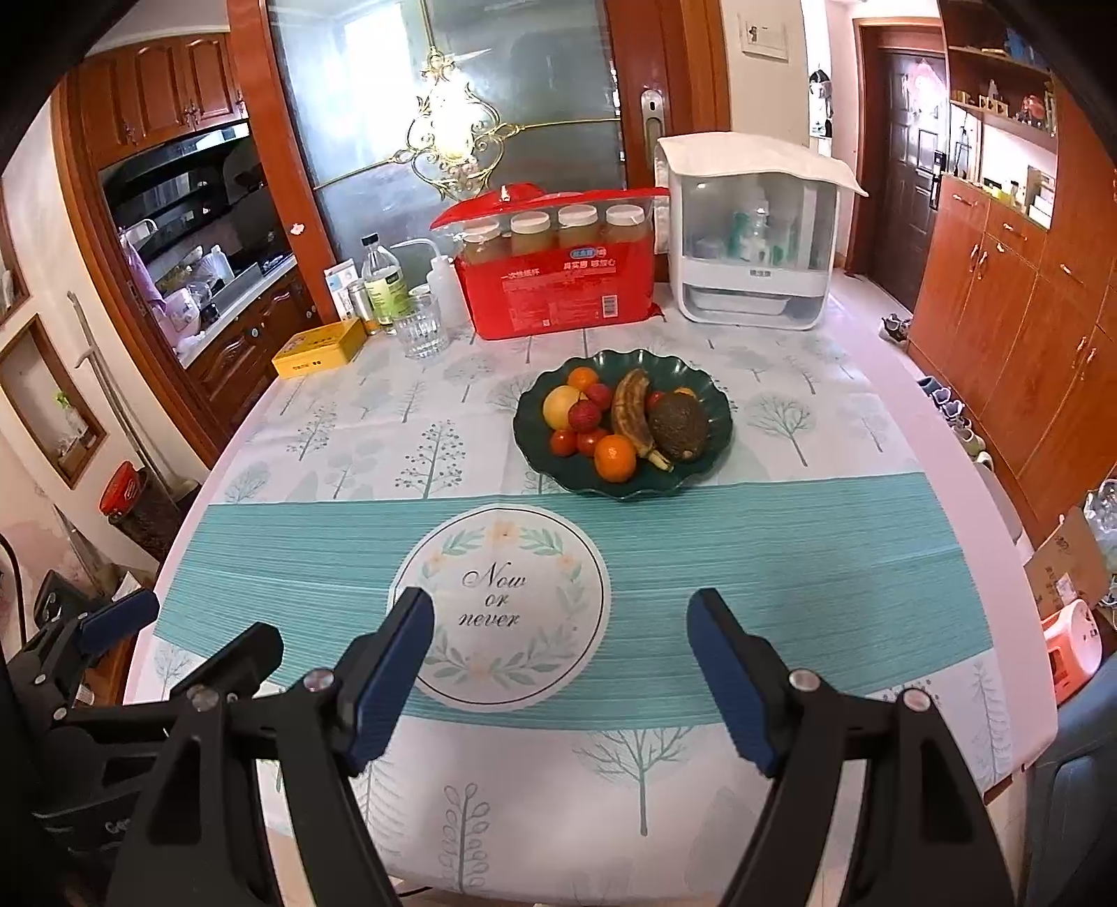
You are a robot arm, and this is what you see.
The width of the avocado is 60 mm.
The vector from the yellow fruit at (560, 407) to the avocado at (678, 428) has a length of 127 mm.
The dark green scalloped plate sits 448 mm from the camera.
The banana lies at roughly 430 mm from the camera.
